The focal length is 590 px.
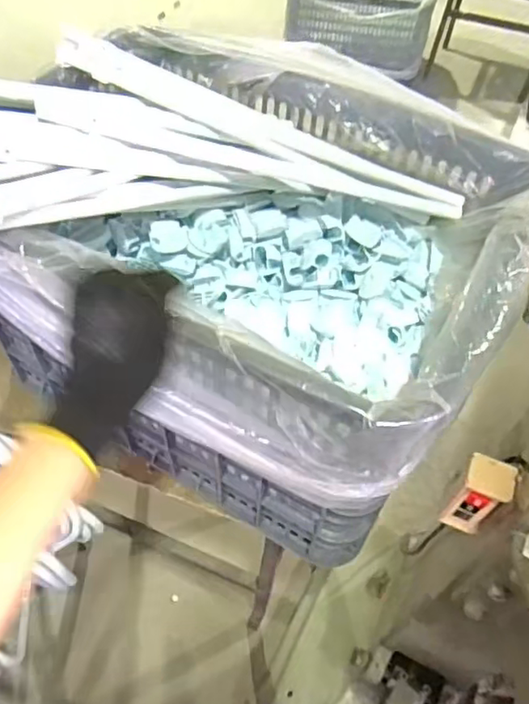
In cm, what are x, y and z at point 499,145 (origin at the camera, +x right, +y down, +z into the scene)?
(27.3, -24.0, 69.2)

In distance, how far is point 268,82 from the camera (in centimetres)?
79.0

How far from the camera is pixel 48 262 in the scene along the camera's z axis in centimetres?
55.2

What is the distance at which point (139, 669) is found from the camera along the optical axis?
4.323 ft

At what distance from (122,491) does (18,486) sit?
1257 mm

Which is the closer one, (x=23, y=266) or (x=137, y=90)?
(x=23, y=266)

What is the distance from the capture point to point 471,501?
0.669 m

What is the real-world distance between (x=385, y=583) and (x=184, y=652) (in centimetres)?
48.7

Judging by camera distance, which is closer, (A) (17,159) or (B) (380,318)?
(A) (17,159)

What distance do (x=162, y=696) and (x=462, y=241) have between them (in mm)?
1149

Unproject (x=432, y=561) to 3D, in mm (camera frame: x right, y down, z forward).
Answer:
(288, 360, 1024)

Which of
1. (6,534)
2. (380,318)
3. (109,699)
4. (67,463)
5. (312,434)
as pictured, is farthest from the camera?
(109,699)

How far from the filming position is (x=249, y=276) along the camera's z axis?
0.779 m

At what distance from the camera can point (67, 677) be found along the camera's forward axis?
4.213ft

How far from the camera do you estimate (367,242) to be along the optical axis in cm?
76.3

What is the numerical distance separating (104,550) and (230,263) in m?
0.988

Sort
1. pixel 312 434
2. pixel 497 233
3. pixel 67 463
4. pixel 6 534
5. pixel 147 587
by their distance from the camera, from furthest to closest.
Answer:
pixel 147 587, pixel 497 233, pixel 312 434, pixel 67 463, pixel 6 534

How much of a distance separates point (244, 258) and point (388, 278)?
186 mm

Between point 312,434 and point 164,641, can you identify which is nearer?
point 312,434

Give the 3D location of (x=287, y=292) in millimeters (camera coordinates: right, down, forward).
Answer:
(29, -76, 755)

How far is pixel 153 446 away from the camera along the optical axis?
848mm

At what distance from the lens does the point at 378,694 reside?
1.204 m

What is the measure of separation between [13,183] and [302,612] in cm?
114.1
